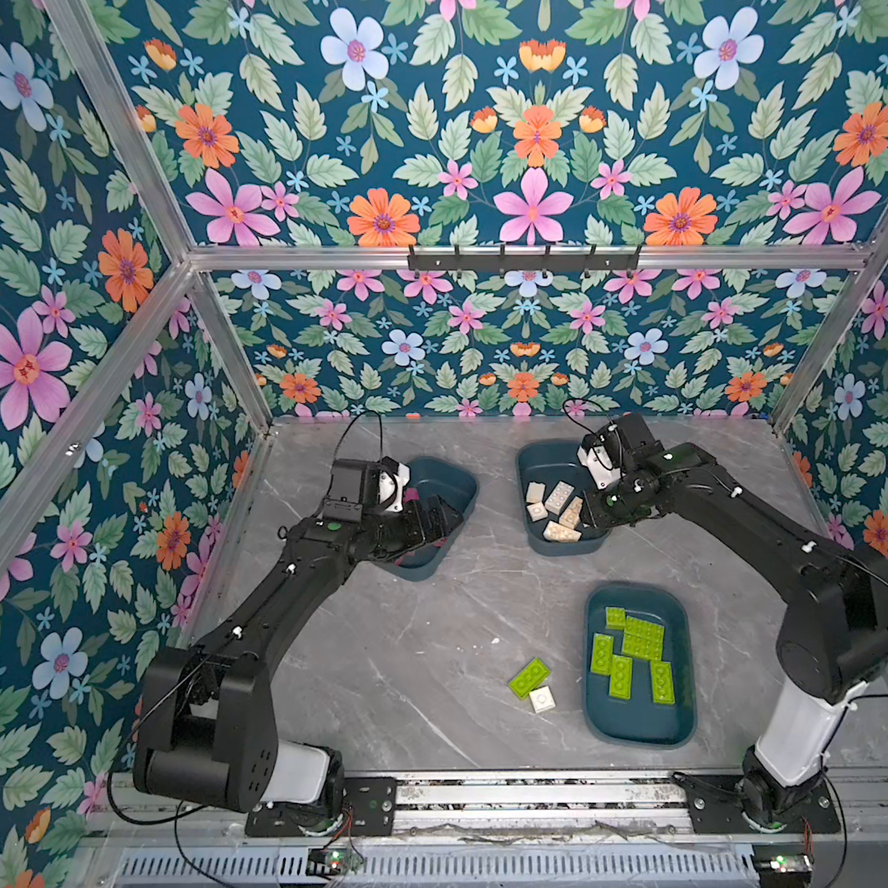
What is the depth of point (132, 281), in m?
0.835
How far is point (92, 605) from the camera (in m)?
0.764
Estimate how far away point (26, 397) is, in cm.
65.3
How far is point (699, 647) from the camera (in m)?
0.895
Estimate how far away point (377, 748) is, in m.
0.804
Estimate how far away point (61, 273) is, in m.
0.699
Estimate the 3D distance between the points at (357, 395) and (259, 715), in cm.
85.8
